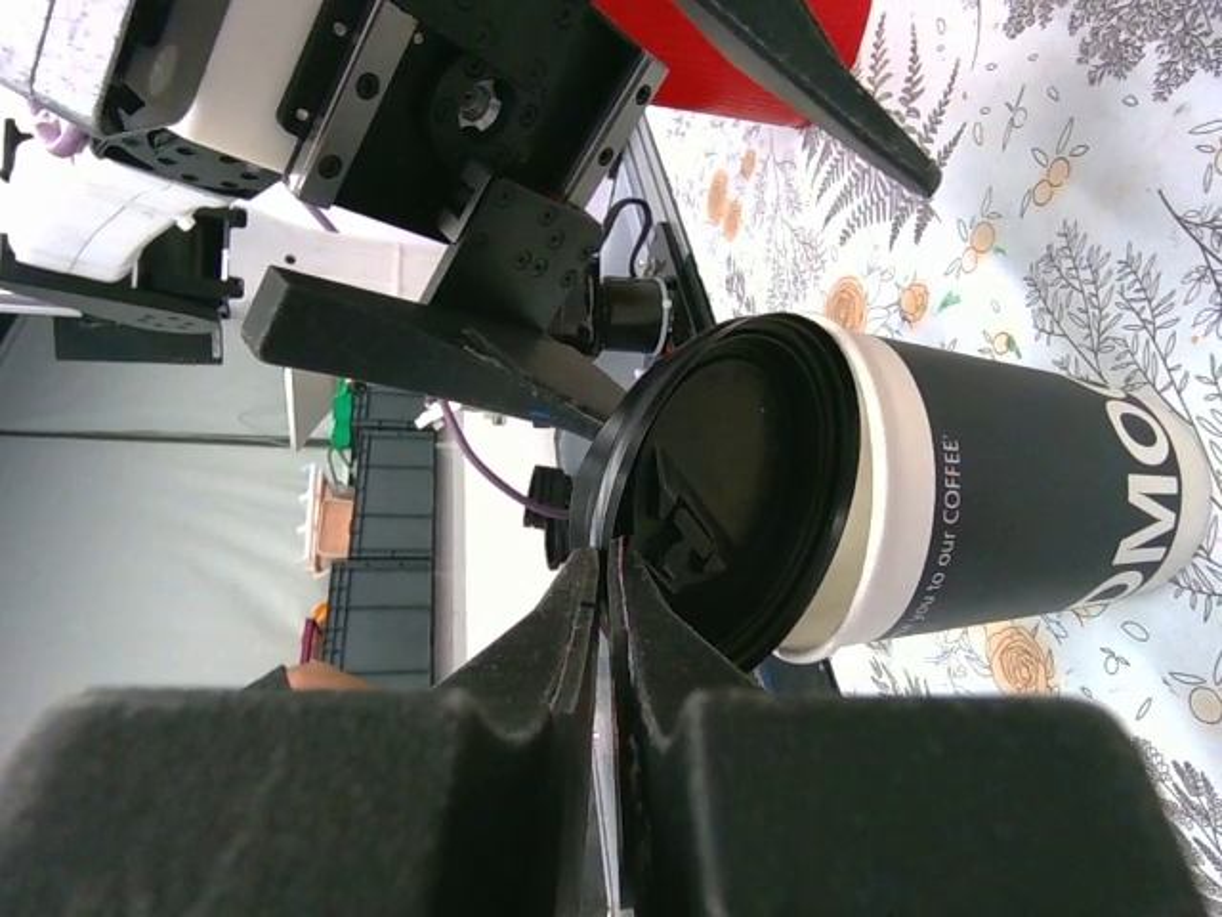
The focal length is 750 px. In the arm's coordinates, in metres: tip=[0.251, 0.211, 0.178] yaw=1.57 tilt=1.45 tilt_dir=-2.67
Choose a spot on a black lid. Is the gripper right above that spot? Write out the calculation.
Black lid: at (722, 463)
Going straight down, the gripper lands at: (868, 568)
Gap right in the image ≈ -0.015 m
Gap up in the image ≈ 0.025 m
Image right, in the arm's axes = (cos(yaw), sin(yaw)) = (cos(1.57), sin(1.57)) = (0.001, 1.000)
Image up, in the arm's axes = (-sin(yaw), cos(yaw)) = (-1.000, 0.001)
Move = gap right * image right + gap up * image up = -0.015 * (0.001, 1.000) + 0.025 * (-1.000, 0.001) = (-0.025, -0.015) m
Target = tip + move = (0.251, 0.211) + (-0.025, -0.015) = (0.226, 0.196) m
Distance to move = sqrt((-0.025)^2 + (-0.015)^2) = 0.029 m
Lined up (within 0.02 m)? 0.029 >= 0.02, so no
